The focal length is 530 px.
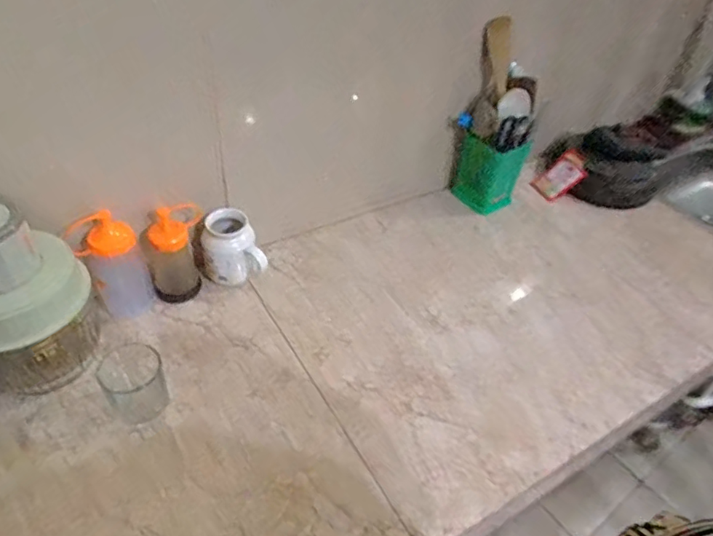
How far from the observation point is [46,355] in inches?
28.05

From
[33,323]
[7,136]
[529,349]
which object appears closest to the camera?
[33,323]

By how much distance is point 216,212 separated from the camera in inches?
32.39

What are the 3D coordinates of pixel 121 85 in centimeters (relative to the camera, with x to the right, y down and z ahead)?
(-32.5, -25.2, 73.7)

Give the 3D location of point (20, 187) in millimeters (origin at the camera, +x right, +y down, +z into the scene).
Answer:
(-464, -111, 736)

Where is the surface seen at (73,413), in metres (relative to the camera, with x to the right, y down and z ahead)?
(-0.365, 0.188, 0.689)

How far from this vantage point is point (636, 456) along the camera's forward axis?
1.53 metres

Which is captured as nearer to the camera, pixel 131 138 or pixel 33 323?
pixel 33 323

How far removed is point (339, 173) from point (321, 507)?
2.052 feet

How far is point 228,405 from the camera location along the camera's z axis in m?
0.72

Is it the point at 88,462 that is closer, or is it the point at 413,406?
the point at 88,462

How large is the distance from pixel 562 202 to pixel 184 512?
0.90 meters

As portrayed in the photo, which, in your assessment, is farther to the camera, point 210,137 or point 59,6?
point 210,137

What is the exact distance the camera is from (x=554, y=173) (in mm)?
1134

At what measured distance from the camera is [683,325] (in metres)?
0.91

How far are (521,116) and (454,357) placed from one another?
0.48 m

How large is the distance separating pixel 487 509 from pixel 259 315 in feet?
1.39

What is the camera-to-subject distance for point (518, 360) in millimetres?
807

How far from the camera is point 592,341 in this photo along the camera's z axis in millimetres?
843

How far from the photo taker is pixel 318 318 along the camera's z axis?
848 mm

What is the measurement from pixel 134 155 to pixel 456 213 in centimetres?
60.6

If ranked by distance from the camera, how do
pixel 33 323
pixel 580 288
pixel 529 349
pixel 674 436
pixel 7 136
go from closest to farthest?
pixel 33 323, pixel 7 136, pixel 529 349, pixel 580 288, pixel 674 436

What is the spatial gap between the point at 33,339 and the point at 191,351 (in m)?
0.21
